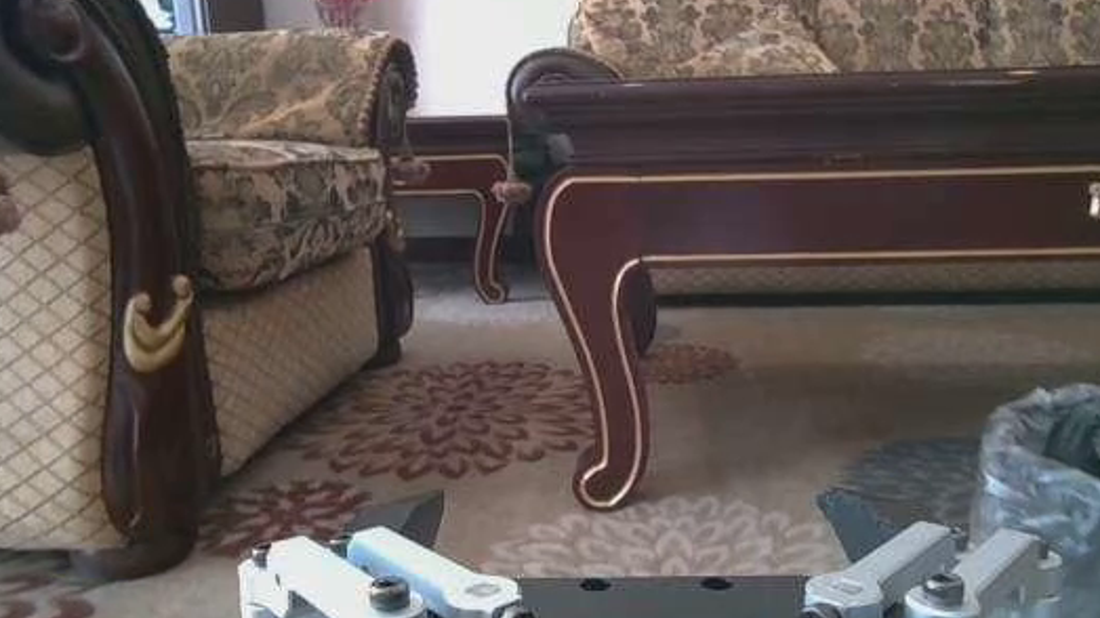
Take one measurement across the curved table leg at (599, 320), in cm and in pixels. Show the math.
Physical span ≈ 38.6 cm
Edge pixels: (581, 188), (624, 500)
Span in pixels = √((624 - 581)² + (500 - 188)²) = 315 px
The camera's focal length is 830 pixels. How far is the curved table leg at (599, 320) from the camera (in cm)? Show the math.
Distance = focal length × physical span / span in pixels = 830 × 38.6 / 315 = 101.7 cm
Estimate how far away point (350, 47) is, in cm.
155.9
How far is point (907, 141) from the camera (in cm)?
90.6
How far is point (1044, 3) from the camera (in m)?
2.481
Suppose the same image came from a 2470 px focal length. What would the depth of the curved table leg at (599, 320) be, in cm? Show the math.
Distance = focal length × physical span / span in pixels = 2470 × 38.6 / 315 = 302.7 cm
